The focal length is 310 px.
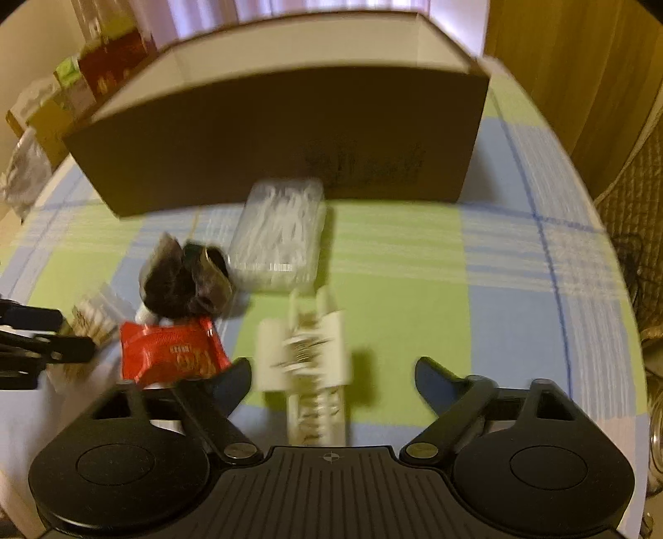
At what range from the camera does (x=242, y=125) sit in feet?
0.59

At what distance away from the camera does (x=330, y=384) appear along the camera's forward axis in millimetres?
114

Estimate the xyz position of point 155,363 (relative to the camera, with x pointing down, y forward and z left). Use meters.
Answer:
(0.042, 0.149, 0.096)

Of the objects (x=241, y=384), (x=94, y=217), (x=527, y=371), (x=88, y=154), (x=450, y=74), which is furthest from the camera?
(x=94, y=217)

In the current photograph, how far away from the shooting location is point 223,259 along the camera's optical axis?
0.19 m

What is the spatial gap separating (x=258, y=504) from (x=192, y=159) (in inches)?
9.09

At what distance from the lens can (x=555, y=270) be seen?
0.632 ft

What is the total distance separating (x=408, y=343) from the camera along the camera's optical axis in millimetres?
179

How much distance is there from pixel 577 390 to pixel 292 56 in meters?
0.46

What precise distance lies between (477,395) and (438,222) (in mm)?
171

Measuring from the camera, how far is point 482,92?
0.14m

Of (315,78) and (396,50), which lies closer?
(315,78)

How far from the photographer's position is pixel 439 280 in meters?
0.20

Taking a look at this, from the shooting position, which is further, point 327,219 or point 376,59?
point 376,59

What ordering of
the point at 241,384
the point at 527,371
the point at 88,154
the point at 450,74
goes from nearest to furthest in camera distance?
the point at 241,384
the point at 450,74
the point at 527,371
the point at 88,154

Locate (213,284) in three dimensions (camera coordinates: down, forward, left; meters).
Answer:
(-0.002, 0.174, 0.068)

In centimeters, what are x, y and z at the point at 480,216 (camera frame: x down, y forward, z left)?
(-5.7, 22.5, -12.2)

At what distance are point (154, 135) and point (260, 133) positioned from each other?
83 millimetres

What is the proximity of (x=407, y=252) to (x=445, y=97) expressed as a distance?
110mm

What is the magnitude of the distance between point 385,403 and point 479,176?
0.703 feet

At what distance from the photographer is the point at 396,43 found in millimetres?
293

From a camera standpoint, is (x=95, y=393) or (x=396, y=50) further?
(x=396, y=50)

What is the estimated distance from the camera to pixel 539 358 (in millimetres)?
162
